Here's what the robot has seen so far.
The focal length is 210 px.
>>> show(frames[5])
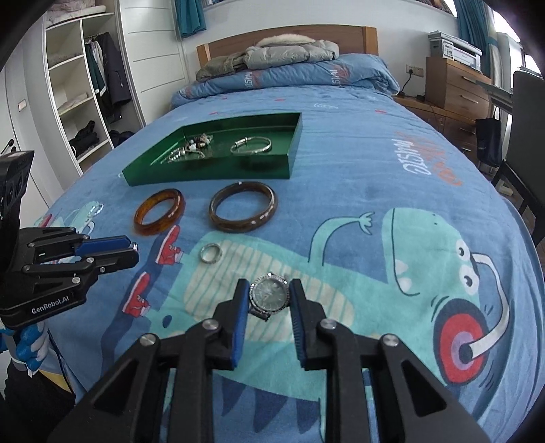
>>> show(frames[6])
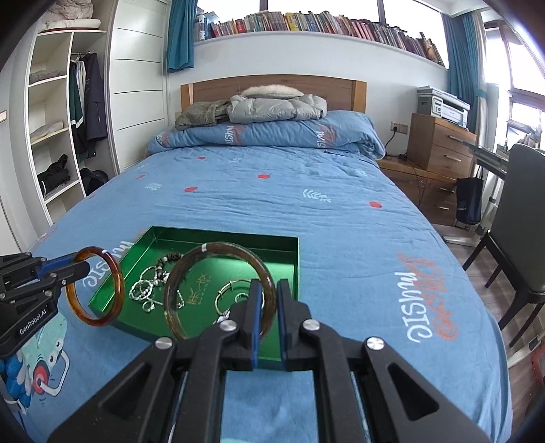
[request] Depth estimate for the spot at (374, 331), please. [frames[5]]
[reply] ~11.7 centimeters.
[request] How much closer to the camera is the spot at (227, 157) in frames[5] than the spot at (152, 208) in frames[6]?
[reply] 27.4 centimeters.
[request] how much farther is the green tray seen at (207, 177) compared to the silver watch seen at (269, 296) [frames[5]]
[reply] ~16.9 centimeters.
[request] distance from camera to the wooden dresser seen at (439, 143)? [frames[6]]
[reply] ~103.9 centimeters.
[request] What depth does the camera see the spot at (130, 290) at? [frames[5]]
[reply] ~16.7 centimeters.
